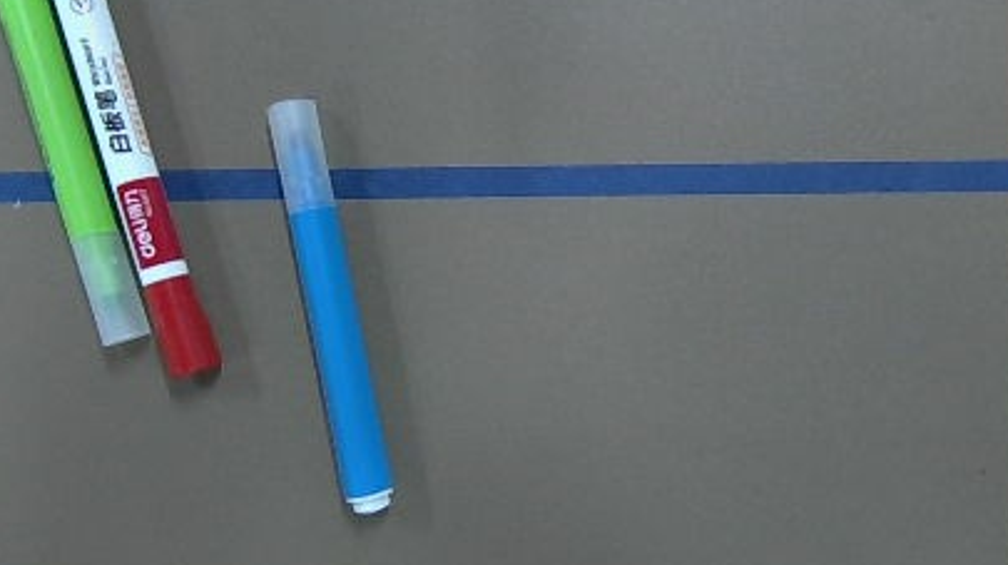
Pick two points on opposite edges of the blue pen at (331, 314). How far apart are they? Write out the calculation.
Actual size ≈ 13.3 cm
Endpoints: (288, 100), (372, 512)
Size in pixels = √((372 − 288)² + (512 − 100)²) = 420 px
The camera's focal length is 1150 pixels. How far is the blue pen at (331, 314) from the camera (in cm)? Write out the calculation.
Depth = focal length × actual size ÷ size in pixels = 1150 × 13.3 ÷ 420 = 36.4 cm
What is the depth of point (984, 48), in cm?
37.0
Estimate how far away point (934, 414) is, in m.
0.370
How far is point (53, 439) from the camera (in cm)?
37.8
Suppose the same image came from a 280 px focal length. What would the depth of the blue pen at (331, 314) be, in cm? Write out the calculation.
Depth = focal length × actual size ÷ size in pixels = 280 × 13.3 ÷ 420 = 8.9 cm
